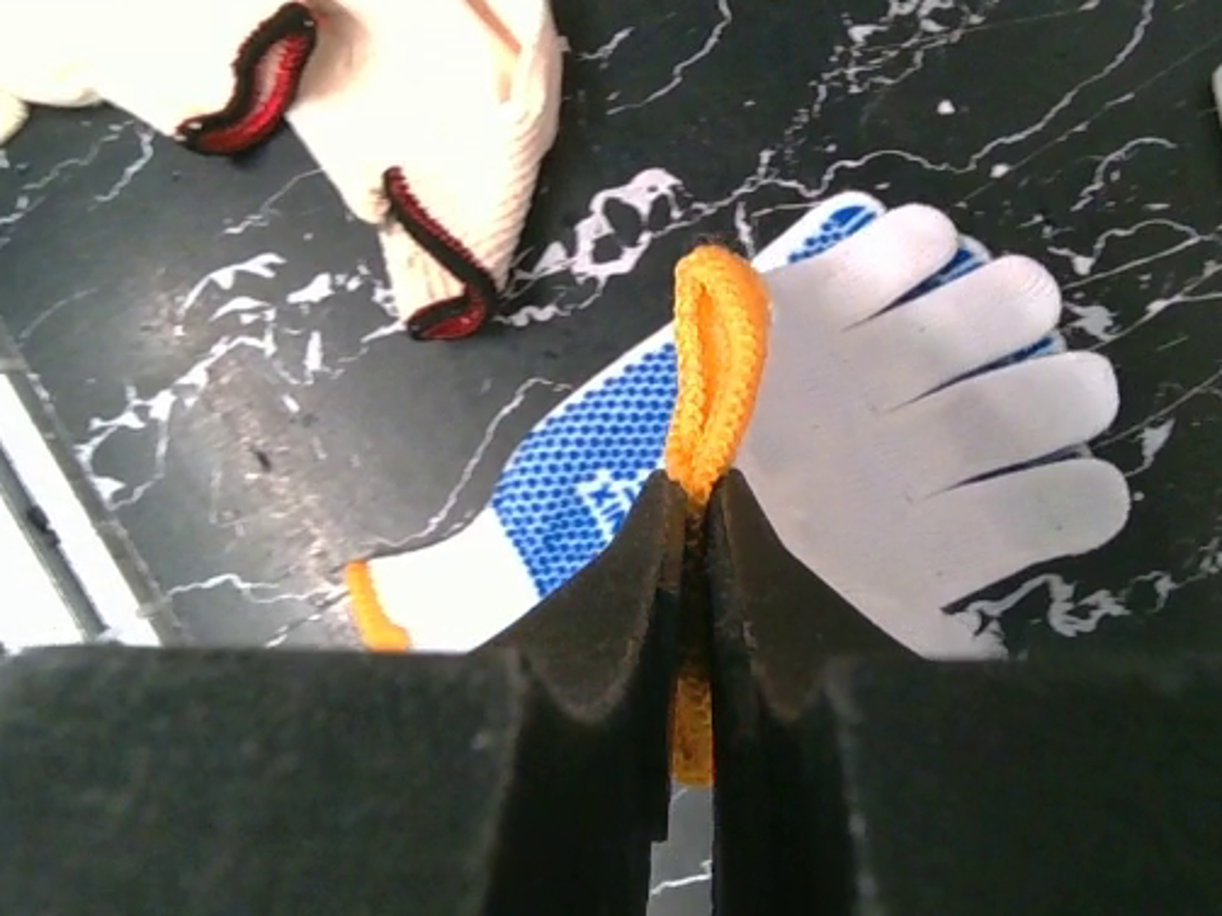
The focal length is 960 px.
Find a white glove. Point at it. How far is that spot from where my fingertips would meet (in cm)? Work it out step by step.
Where the fingertips would meet: at (702, 490), depth ≈ 14.9 cm
White glove: at (428, 105), depth ≈ 28.4 cm
Forward = object depth - fingertip depth = 28.4 - 14.9 = 13.5 cm
Right of the fingertips ≈ -8.4 cm
Down from the fingertips ≈ -9.7 cm
Straight-line distance = sqrt(forward^2 + right^2 + down^2) = sqrt(13.5^2 + (-8.4)^2 + (-9.7)^2) = 18.6 cm
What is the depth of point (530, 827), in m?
0.035
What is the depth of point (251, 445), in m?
0.293
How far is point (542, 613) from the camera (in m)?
0.087
